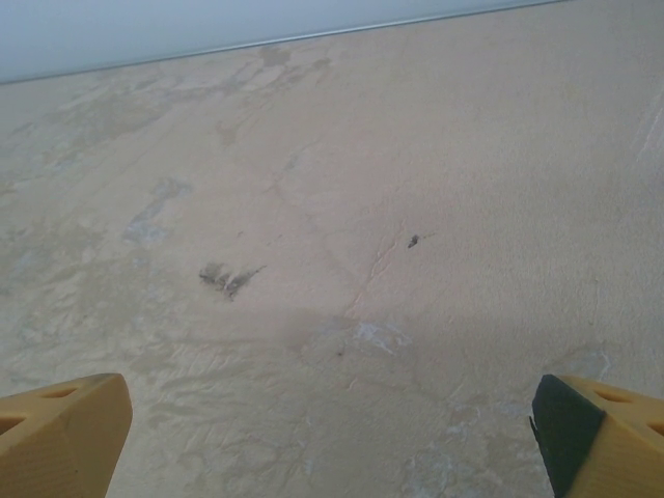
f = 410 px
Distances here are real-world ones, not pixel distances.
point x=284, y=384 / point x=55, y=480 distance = 10.6 centimeters
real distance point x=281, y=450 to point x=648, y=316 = 15.5 centimeters
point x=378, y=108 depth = 28.8 centimeters
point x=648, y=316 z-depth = 16.3 centimeters
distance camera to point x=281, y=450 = 15.5 centimeters
